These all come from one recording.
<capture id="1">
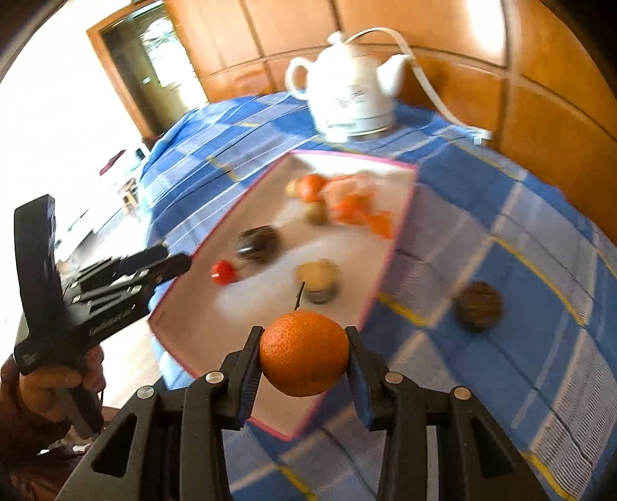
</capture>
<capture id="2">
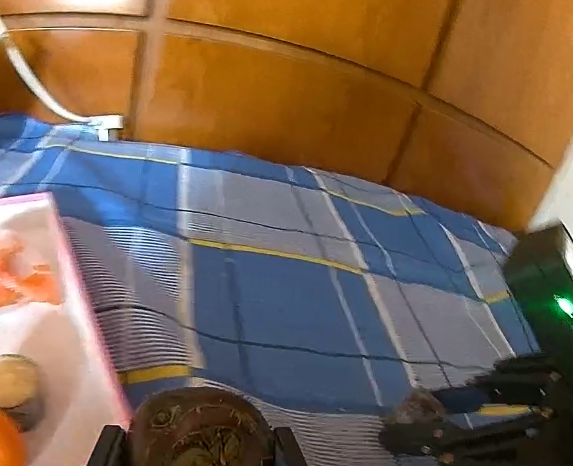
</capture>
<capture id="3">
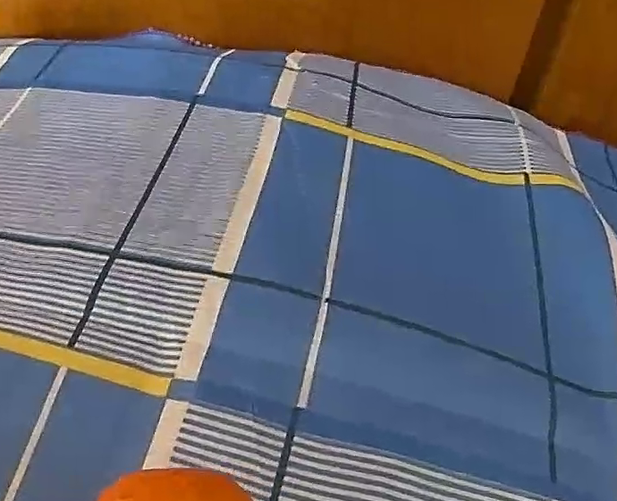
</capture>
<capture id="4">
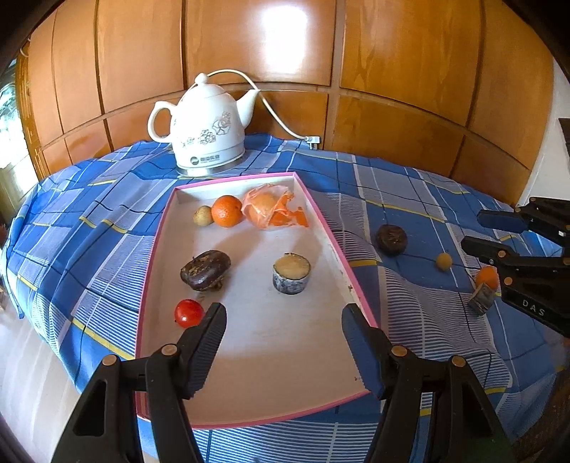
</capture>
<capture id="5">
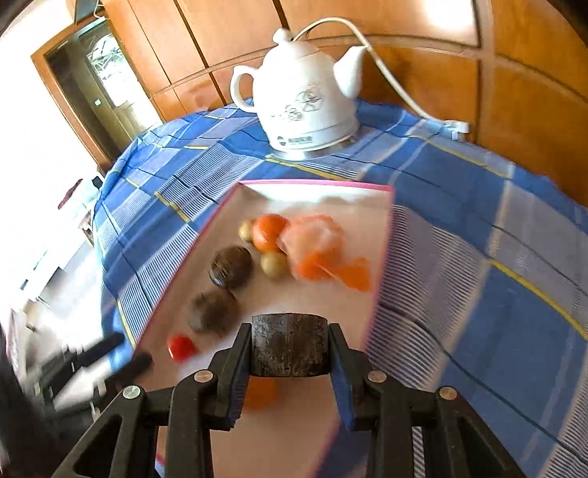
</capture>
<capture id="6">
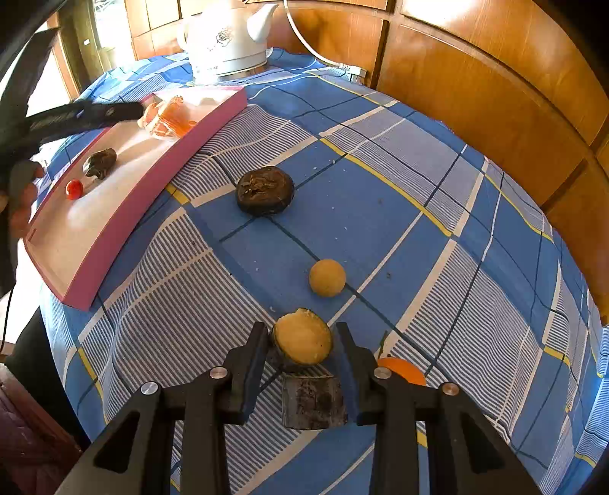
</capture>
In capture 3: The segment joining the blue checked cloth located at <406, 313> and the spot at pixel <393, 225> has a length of 4.5 centimetres.
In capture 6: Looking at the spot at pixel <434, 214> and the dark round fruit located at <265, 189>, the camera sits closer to the dark round fruit located at <265, 189>.
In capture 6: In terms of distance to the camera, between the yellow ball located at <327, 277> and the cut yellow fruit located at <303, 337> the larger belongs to the yellow ball.
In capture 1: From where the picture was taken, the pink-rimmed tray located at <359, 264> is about 21.8 centimetres away.
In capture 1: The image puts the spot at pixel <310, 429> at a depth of 15.0 centimetres.
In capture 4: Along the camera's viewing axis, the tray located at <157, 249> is 21.1 centimetres out.
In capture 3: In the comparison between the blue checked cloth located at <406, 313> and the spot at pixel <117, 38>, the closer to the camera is the blue checked cloth located at <406, 313>.
